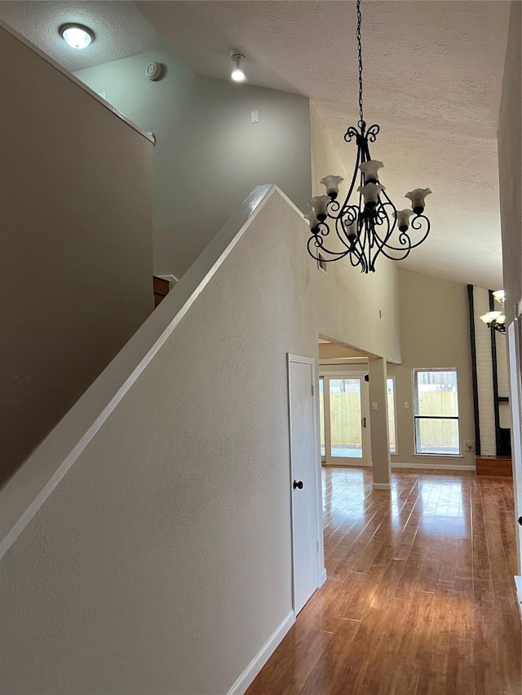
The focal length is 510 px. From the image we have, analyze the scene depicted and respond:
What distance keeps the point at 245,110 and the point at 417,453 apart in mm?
7679

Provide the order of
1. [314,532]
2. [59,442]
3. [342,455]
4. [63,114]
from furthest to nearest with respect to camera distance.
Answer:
[342,455] → [314,532] → [63,114] → [59,442]

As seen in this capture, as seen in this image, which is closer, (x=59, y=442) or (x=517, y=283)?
(x=59, y=442)

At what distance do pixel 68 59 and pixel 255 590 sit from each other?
5.78 m

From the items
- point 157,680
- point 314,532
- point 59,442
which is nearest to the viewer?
point 59,442

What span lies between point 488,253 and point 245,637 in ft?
19.0

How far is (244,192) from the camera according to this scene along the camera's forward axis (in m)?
5.40

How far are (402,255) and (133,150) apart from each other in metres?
6.48

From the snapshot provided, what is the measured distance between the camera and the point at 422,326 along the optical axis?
10672mm

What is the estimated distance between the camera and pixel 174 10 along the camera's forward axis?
4105mm

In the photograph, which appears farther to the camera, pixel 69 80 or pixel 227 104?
pixel 227 104

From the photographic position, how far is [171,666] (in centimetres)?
207

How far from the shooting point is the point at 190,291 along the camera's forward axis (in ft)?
7.80

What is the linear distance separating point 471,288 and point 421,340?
4.59 ft

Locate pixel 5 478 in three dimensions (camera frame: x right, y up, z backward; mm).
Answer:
(-1081, -555, -2172)

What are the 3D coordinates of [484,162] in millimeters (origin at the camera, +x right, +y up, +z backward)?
(1869, 1551, -4305)

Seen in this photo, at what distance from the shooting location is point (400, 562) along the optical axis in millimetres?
4859

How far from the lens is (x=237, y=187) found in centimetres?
543

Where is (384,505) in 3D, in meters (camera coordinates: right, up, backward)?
(1.74, -2.23, -7.23)

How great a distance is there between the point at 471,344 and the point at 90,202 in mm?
9070

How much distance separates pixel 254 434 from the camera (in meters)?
3.10

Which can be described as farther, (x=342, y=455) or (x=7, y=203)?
(x=342, y=455)

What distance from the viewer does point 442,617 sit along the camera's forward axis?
3693 millimetres
